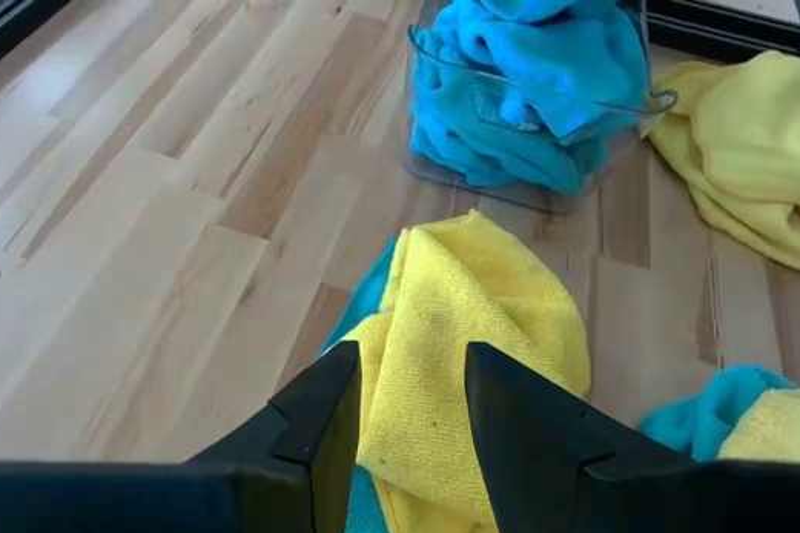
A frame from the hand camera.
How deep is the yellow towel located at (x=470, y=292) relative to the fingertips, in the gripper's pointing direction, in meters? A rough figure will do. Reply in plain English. The along-axis distance from the fingertips to the yellow towel located at (x=470, y=292) works out to 0.14 meters.
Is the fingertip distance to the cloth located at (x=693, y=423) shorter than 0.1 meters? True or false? False.
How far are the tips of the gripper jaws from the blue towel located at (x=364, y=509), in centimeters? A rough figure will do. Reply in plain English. Measured at the fingertips, my distance to the blue towel located at (x=364, y=509) is 17 centimeters.
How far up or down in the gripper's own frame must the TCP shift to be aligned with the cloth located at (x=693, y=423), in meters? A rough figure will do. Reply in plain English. The up/down move of the end effector in its own frame that lines it up with the cloth located at (x=693, y=423) is 0.11 meters down.
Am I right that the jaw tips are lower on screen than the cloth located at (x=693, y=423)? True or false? False.
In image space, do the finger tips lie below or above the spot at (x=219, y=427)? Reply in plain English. In the picture, the finger tips are above the spot at (x=219, y=427).
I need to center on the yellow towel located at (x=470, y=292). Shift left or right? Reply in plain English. The lateral correction needed for the yellow towel located at (x=470, y=292) is to the right.
